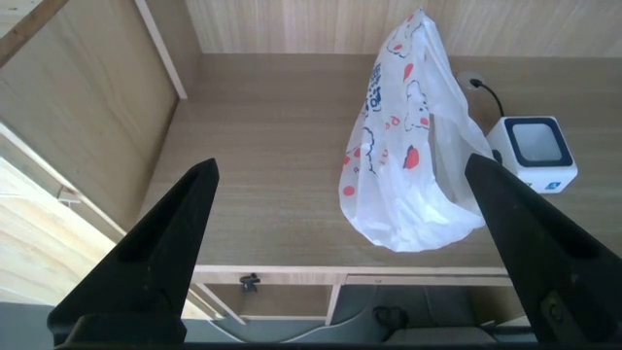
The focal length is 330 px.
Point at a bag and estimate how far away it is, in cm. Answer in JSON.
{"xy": [411, 209], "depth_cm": 39.0}
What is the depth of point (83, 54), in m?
0.391
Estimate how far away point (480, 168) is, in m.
0.118
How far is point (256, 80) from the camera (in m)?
0.658
